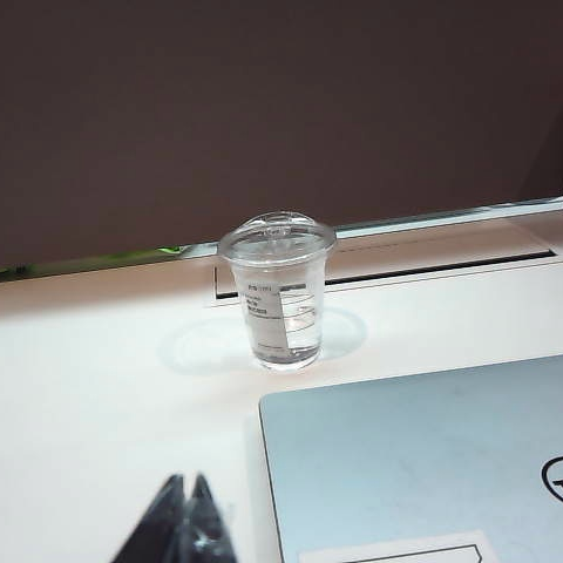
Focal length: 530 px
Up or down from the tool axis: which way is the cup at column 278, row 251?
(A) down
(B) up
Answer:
(A) down
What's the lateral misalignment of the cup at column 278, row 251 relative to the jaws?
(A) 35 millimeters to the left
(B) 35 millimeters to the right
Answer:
(B) 35 millimeters to the right
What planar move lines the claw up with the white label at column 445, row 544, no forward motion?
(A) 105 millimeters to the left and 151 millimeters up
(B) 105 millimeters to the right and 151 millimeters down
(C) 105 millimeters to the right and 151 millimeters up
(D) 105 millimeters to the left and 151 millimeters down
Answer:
(B) 105 millimeters to the right and 151 millimeters down
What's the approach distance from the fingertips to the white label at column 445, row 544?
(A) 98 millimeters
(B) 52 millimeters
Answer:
(A) 98 millimeters
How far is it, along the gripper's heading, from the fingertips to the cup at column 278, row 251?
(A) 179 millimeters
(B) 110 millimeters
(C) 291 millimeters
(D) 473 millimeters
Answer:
(C) 291 millimeters
